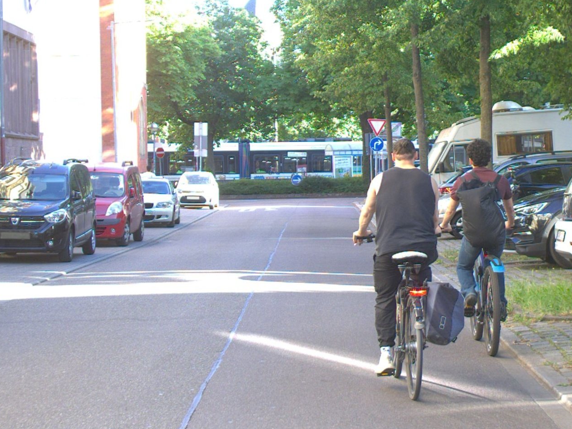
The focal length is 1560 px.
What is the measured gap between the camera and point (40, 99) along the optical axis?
43450mm

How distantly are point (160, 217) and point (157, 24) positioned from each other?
34336 mm

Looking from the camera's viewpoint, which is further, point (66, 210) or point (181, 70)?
point (181, 70)

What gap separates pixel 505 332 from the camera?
12649 mm

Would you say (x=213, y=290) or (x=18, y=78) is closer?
(x=213, y=290)

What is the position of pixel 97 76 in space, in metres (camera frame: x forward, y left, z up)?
(61.94, 7.46, 5.42)

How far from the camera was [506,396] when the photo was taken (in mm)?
10739

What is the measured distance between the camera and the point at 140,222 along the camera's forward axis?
33.9m

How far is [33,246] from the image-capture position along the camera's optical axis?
26.6 meters

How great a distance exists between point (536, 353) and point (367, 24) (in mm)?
25769

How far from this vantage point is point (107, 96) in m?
62.0

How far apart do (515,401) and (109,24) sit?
52891mm

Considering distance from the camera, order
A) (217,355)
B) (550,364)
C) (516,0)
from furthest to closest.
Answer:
(516,0) > (217,355) > (550,364)

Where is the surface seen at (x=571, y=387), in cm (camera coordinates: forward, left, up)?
(1074, -198, -119)

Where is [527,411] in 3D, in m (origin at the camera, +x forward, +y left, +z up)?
(9.92, -1.54, -1.25)

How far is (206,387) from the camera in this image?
11.0 meters

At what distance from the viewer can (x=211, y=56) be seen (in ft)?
246

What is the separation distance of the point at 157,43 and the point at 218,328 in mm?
56581

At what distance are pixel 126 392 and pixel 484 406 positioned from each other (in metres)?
2.49

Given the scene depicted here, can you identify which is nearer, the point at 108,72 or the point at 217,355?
the point at 217,355

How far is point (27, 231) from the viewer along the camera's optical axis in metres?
26.6

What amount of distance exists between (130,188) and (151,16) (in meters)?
34.4

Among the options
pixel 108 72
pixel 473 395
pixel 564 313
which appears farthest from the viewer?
pixel 108 72
